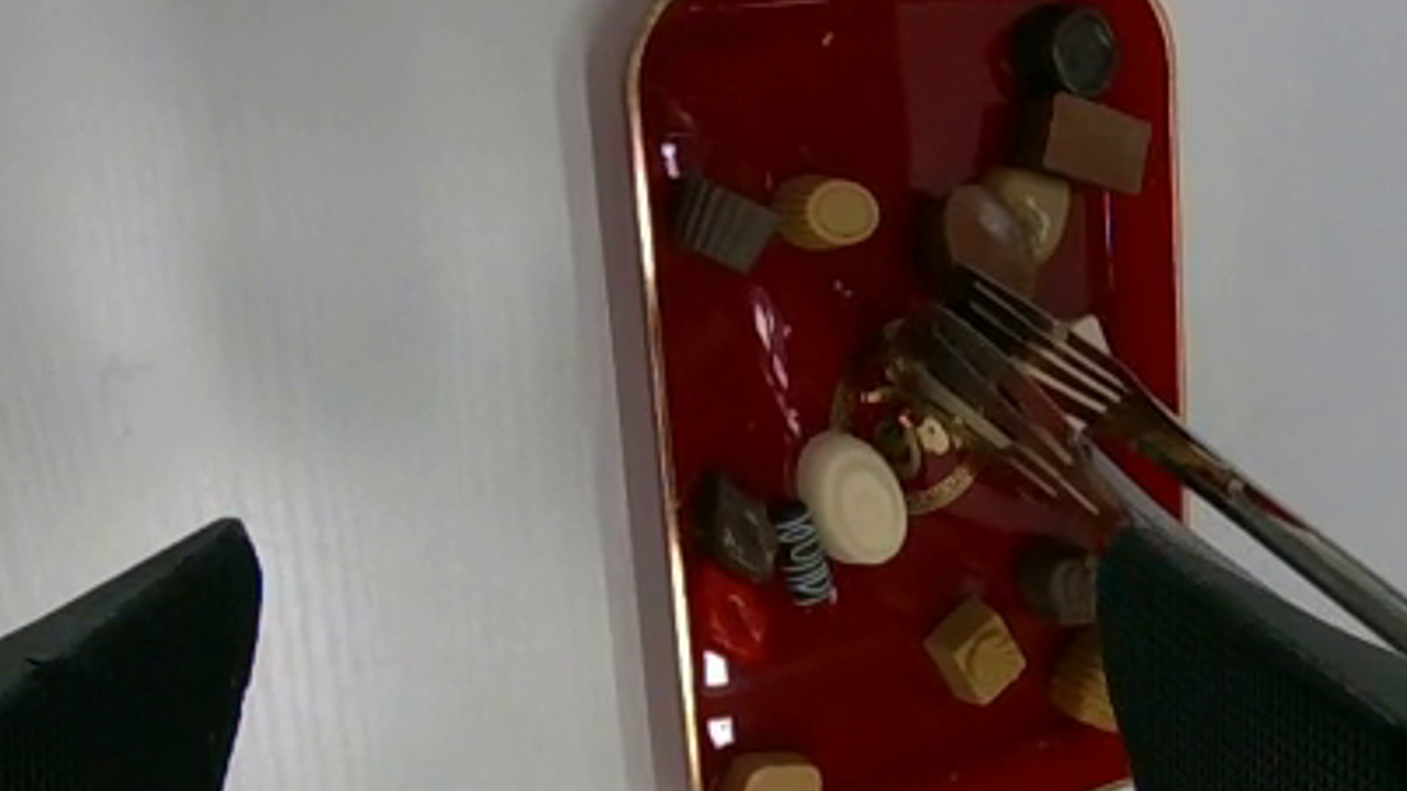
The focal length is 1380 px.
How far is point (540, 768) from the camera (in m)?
0.34
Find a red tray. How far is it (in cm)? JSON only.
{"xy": [778, 71], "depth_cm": 34.9}
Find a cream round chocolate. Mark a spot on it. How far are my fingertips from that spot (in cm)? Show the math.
Where the fingertips would meet: at (675, 565), depth ≈ 14.9 cm
Cream round chocolate: at (848, 484), depth ≈ 35.9 cm
Ahead = object depth − fingertip depth = 35.9 − 14.9 = 21.0 cm
Right of the fingertips ≈ 4.0 cm
Down from the fingertips ≈ 0.5 cm
Distance = √(ahead² + right² + down²) = √(21.0² + 4.0² + 0.5²) = 21.4 cm
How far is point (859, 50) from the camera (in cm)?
35.8
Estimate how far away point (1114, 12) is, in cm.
38.1
